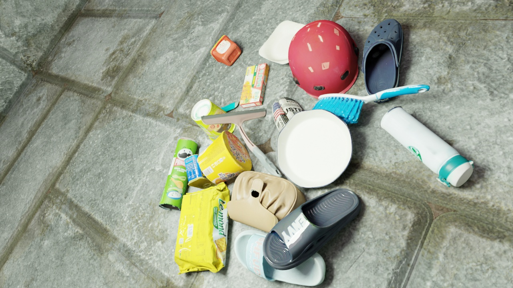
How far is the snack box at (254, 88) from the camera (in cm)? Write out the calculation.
Edges: (259, 64), (249, 107)
Real size parallel to the image plane ≈ 14.9 cm
Apparent size = sqrt((259 - 249)^2 + (107 - 64)^2) = 44 px
Focal length ≈ 370 px
Depth = focal length * real size / apparent size = 370 * 14.9 / 44 = 125.3 cm
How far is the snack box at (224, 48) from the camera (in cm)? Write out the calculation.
Edges: (215, 43), (236, 60)
Real size parallel to the image plane ≈ 9.8 cm
Apparent size = sqrt((236 - 215)^2 + (60 - 43)^2) = 27 px
Depth = focal length * real size / apparent size = 370 * 9.8 / 27 = 134.3 cm
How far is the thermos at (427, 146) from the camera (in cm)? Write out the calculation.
Edges: (383, 115), (468, 179)
Real size parallel to the image plane ≈ 23.9 cm
Apparent size = sqrt((468 - 383)^2 + (179 - 115)^2) = 106 px
Depth = focal length * real size / apparent size = 370 * 23.9 / 106 = 83.4 cm
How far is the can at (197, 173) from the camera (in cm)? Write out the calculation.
Edges: (188, 156), (205, 188)
Real size parallel to the image plane ≈ 11.0 cm
Apparent size = sqrt((205 - 188)^2 + (188 - 156)^2) = 36 px
Depth = focal length * real size / apparent size = 370 * 11.0 / 36 = 113.1 cm
